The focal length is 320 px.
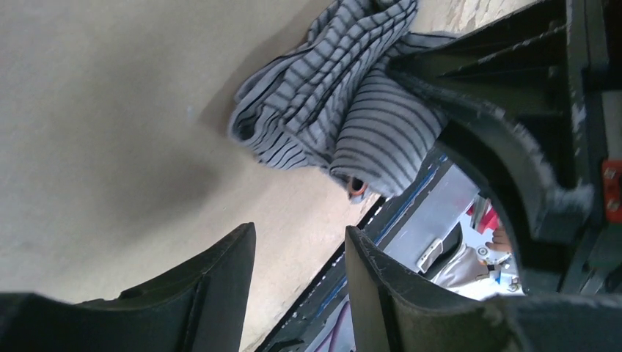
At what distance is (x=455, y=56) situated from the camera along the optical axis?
0.501 feet

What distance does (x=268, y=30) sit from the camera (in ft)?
0.412

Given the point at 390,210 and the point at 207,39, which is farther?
the point at 390,210

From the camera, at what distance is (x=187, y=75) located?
0.370 ft

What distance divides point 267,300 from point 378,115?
0.656ft

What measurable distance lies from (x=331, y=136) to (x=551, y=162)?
0.090 metres

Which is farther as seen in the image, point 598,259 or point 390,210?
point 390,210

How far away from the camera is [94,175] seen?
11.0cm

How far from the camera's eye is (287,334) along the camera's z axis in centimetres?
36.1

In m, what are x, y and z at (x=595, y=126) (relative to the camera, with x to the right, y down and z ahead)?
(0.082, -0.015, 0.092)

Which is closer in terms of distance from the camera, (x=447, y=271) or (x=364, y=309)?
(x=364, y=309)

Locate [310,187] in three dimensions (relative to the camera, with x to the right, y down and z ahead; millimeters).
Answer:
(-3, 7, 220)

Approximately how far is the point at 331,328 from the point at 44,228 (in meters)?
0.448

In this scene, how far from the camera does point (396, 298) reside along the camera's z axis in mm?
66

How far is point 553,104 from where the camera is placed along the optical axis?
11.1cm

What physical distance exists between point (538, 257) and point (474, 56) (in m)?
0.092

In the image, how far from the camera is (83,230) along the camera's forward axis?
118mm
